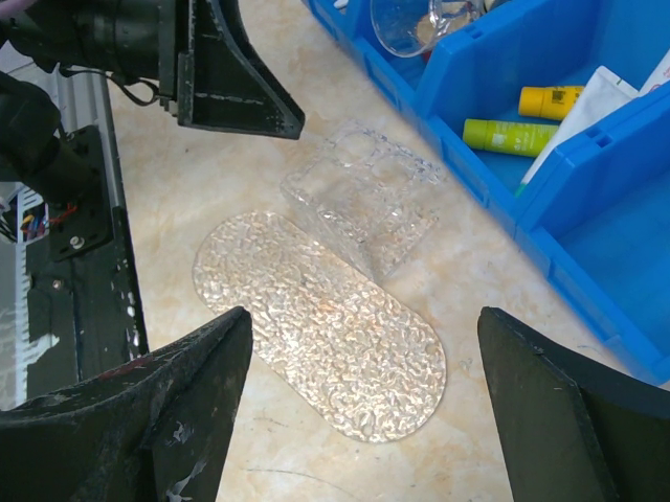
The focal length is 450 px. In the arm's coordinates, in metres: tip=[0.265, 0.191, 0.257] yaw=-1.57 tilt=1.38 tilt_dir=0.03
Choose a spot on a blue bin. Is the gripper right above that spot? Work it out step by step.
Blue bin: pixel (611, 183)
Spot straight below the gripper: (418, 427)
Error right in the picture ≈ 0.170 m
Error up in the picture ≈ 0.177 m
Picture right, in the arm's axes = (cos(yaw), sin(yaw)) = (cos(-1.57), sin(-1.57)) = (0.001, -1.000)
Picture up, in the arm's axes = (-sin(yaw), cos(yaw)) = (1.000, 0.001)
Move = error right * picture right + error up * picture up = 0.170 * (0.001, -1.000) + 0.177 * (1.000, 0.001) = (0.177, -0.170) m
Target = tip + move = (0.265, 0.191) + (0.177, -0.170) = (0.442, 0.021) m
Length of the move = sqrt(0.177^2 + (-0.170)^2) = 0.245 m
Lined up (within 0.02 m)? 0.245 >= 0.02, so no
